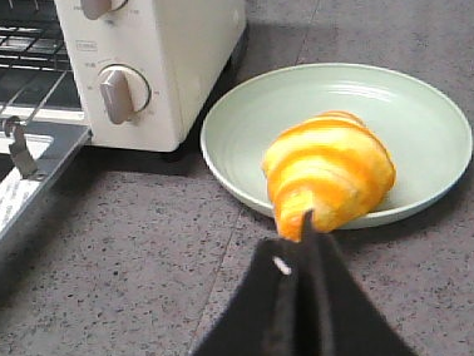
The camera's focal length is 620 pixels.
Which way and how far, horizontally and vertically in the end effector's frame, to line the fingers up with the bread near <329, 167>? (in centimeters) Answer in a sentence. Move the gripper 2.1 centimetres to the right and 8.2 centimetres down.
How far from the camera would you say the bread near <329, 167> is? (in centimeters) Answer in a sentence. In camera coordinates, the bread near <329, 167> has a depth of 35.6 centimetres.
